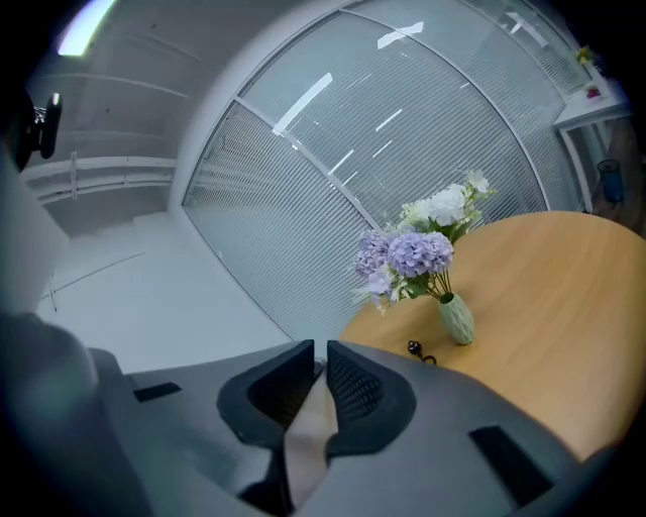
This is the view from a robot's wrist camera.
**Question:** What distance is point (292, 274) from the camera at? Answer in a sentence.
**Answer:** In this image, the depth of point (292, 274) is roughly 0.973 metres.

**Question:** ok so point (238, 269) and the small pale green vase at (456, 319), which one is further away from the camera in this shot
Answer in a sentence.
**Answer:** When point (238, 269) and the small pale green vase at (456, 319) are compared by camera distance, the farther is point (238, 269).

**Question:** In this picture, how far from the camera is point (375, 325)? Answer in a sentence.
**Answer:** Seen from the camera, point (375, 325) lies at a depth of 0.523 metres.

